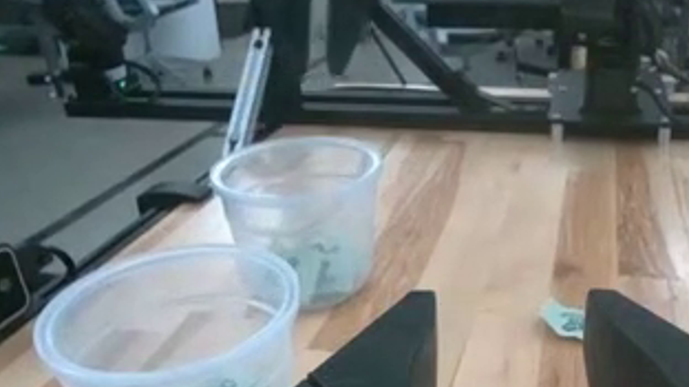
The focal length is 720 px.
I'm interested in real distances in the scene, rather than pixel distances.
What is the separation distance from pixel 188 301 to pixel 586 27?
0.500m

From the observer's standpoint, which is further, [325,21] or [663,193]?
[663,193]

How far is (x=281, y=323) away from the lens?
0.981 ft

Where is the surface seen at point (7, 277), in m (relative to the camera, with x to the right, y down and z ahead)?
(-0.201, 0.051, 0.464)

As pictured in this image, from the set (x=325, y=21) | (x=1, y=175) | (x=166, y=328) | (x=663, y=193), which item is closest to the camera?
(x=166, y=328)

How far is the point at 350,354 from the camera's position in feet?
0.268

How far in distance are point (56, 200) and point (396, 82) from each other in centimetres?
222.6

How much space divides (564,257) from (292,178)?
0.644 feet

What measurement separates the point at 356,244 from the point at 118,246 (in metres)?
0.220

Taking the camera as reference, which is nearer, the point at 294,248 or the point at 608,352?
the point at 608,352

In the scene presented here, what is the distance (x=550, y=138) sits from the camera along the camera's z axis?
0.725 metres

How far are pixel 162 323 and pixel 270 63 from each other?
47.3 centimetres

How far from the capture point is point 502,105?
0.757 metres

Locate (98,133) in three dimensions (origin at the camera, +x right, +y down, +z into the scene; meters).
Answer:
(-1.141, -0.282, 3.561)

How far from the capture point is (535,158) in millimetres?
675

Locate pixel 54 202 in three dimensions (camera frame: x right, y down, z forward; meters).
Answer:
(-1.052, 0.032, 2.800)

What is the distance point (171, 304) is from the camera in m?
0.360

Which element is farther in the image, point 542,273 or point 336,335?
point 542,273

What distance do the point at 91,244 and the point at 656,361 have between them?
56.6cm

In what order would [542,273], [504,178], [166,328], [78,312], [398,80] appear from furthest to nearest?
[398,80] > [504,178] > [542,273] > [166,328] > [78,312]

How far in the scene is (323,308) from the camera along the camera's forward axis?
18.07 inches

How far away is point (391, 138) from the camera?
0.764m

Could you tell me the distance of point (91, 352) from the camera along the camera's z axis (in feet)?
1.074
